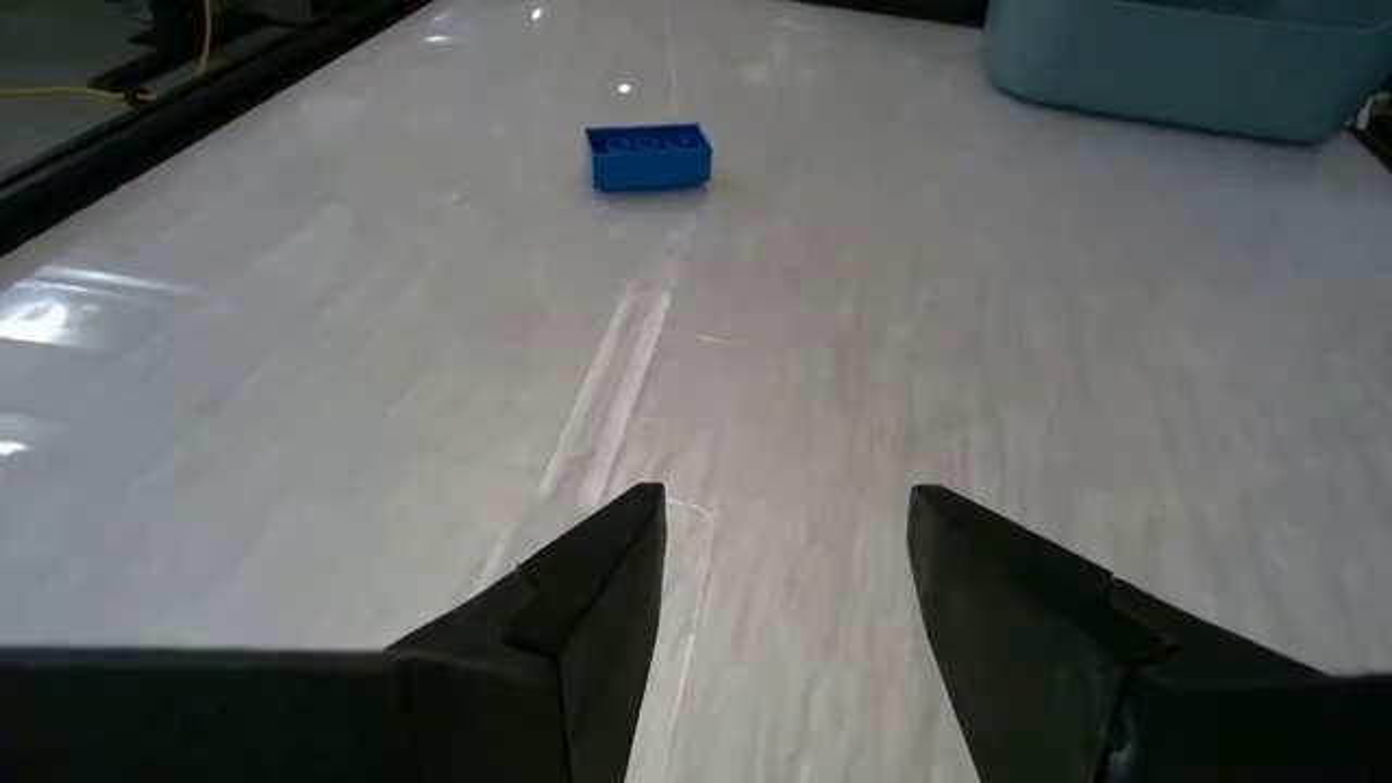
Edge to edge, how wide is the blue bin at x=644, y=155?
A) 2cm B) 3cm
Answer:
B
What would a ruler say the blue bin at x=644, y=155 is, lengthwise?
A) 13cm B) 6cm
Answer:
B
